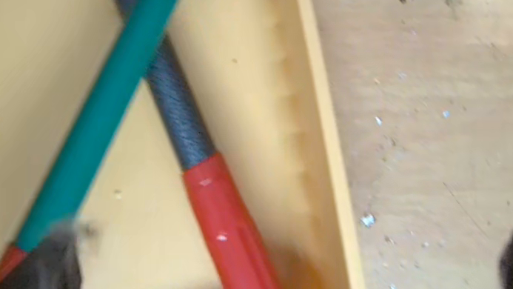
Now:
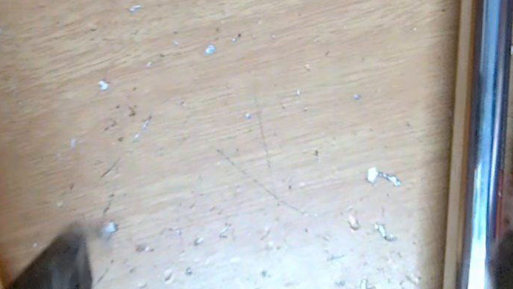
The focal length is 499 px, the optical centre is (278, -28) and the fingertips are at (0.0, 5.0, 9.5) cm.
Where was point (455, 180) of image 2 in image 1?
out of view
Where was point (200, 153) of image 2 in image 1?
[432, 182]
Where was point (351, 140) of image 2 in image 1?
out of view
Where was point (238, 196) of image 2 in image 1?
[454, 219]
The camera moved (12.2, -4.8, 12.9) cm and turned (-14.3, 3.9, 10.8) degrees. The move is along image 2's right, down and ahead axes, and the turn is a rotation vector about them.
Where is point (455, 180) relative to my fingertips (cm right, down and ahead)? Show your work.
Same point in image 1: out of view, so can't triangulate
Depth by eye ≈ 21.2 cm
Right of the camera ≈ 7.5 cm
Down from the camera ≈ 8.2 cm
From the fingertips = (right, down, depth) - fingertips = (7.5, 8.2, 21.2) - (0.0, 5.0, 9.5) = (7.5, 3.2, 11.7) cm
Between the fingers? no
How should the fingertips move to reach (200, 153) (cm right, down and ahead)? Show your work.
Same point in image 1: (432, 182)
Lens distortion: small
Without the rotation = (432, 182) rotated by (14.3, -3.9, -10.8) degrees = (410, 19)
Disparity in x = 410 - 200 = 210 px
Pixels from centre = 410 - 278 = 132 px
Depth = (focal length · move right - pixels from centre · move ahead) / disparity = (499 · 12.2 - 132 · 12.9) / 210 = (6087.8 - 1702.8) / 210 = 4385 / 210 = 20.9 cm
Right of the camera ≈ -3.3 cm
Down from the camera ≈ 7.1 cm
From the fingertips = (right, down, depth) - fingertips = (-3.3, 7.1, 20.9) - (0.0, 5.0, 9.5) = (-3.3, 2.1, 11.4) cm
Between the fingers? no
